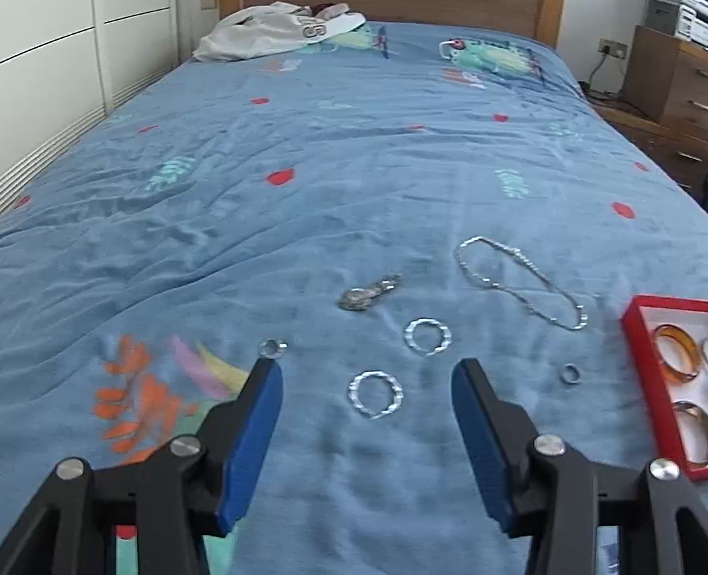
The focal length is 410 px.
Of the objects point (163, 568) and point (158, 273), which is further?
point (158, 273)

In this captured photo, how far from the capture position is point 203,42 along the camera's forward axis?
1.21 m

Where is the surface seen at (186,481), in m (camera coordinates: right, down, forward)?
(-0.033, 0.039, 0.070)

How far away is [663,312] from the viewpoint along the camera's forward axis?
365 mm

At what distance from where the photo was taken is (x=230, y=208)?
1.619 feet

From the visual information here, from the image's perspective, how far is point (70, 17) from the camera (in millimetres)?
854

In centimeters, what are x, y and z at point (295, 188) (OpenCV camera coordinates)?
(-7.8, -13.2, 53.1)

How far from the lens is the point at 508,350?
13.81 inches

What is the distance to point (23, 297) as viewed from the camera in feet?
1.25

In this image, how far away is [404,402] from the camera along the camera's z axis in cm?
31.7

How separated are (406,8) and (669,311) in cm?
164.5

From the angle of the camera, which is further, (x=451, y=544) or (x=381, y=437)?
(x=381, y=437)

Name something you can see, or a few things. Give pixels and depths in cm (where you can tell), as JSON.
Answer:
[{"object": "red box", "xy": [686, 303], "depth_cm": 35.4}, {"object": "silver chain", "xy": [576, 319]}, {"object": "dresser", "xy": [679, 92], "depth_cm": 121.7}]

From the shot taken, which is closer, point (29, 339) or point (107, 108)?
point (29, 339)

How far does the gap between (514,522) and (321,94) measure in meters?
0.95

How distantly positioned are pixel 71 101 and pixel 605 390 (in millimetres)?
1518

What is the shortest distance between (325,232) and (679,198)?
0.74m

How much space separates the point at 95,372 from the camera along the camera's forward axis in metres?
0.32
